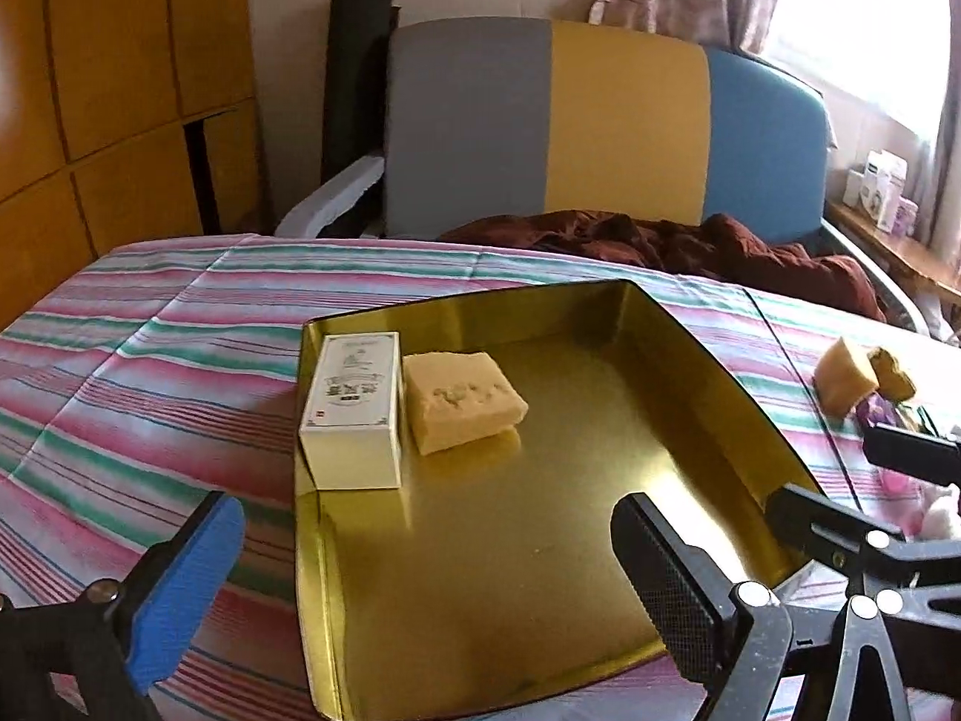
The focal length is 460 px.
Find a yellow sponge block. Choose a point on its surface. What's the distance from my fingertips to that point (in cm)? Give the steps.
Where the fingertips would meet: pixel (424, 481), depth ~ 13.1 cm
Yellow sponge block: pixel (463, 400), depth ~ 28.7 cm
Ahead = object depth - fingertip depth = 28.7 - 13.1 = 15.6 cm
Right of the fingertips ~ 2.4 cm
Down from the fingertips ~ -1.1 cm
Total distance = sqrt(ahead**2 + right**2 + down**2) = sqrt(15.6**2 + 2.4**2 + (-1.1)**2) = 15.8 cm
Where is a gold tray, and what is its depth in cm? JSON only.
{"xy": [503, 659], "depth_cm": 18.2}
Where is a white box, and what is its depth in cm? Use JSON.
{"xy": [354, 406], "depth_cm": 25.3}
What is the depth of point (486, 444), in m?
0.294
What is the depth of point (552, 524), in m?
0.243
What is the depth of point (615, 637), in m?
0.184
